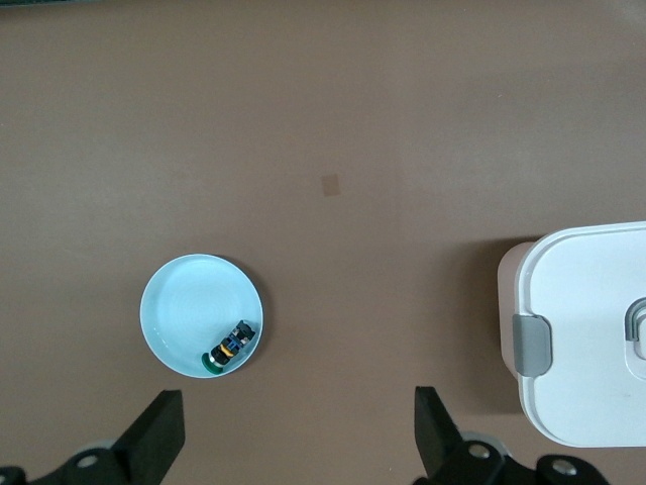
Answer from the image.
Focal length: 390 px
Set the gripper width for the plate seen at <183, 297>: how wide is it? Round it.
0.18 m.

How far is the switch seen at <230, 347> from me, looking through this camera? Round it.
0.55 m.

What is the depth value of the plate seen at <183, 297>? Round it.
0.59 m.

